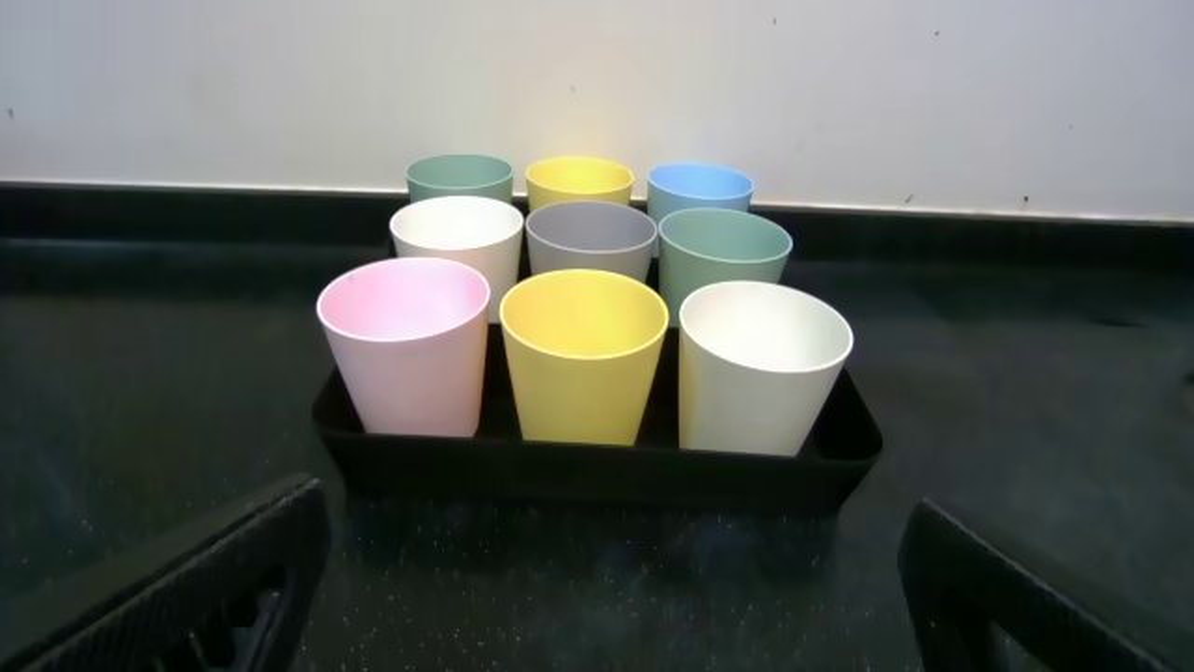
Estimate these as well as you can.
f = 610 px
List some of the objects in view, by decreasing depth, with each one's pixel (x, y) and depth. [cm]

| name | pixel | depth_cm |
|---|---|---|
| green cup | [485, 176] | 44.4 |
| blue cup | [674, 187] | 44.0 |
| yellow cup | [549, 182] | 43.6 |
| green cup | [698, 249] | 37.9 |
| gray cup | [614, 238] | 37.2 |
| white cup | [478, 232] | 36.2 |
| yellow cup | [583, 346] | 31.1 |
| white cup | [760, 363] | 30.5 |
| black tray | [846, 439] | 30.4 |
| pink cup | [407, 336] | 24.6 |

